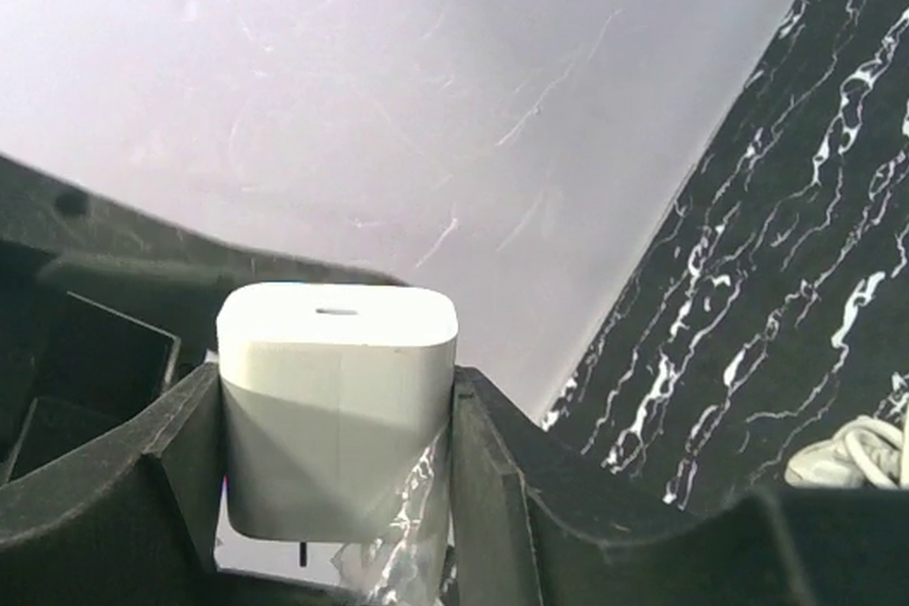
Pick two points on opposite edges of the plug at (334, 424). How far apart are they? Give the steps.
Real size ~ 4.8 cm
Endpoints: (331, 540), (338, 284)
Size in pixels = sqrt((338 - 331)**2 + (540 - 284)**2) = 256 px
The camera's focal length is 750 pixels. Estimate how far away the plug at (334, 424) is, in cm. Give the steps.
Distance = focal length * real size / size in pixels = 750 * 4.8 / 256 = 14.1 cm
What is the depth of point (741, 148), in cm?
59.8
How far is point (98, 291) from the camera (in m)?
0.17
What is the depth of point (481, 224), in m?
0.66
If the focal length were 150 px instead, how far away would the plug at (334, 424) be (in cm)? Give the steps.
Distance = focal length * real size / size in pixels = 150 * 4.8 / 256 = 2.8 cm
